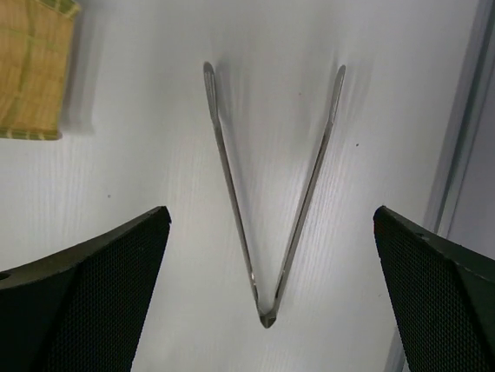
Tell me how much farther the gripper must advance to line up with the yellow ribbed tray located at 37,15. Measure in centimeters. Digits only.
21.8
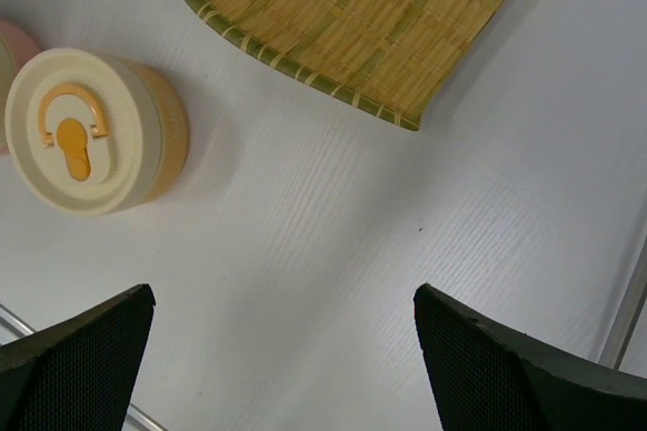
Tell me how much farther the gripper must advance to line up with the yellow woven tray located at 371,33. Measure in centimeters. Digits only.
19.3
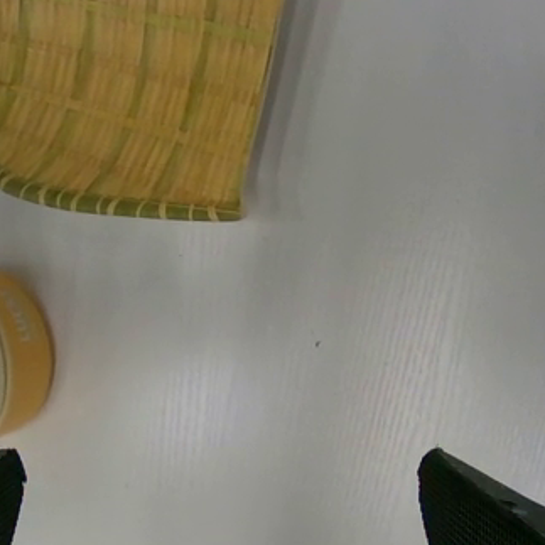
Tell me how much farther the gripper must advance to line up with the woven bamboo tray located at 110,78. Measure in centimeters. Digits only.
27.9
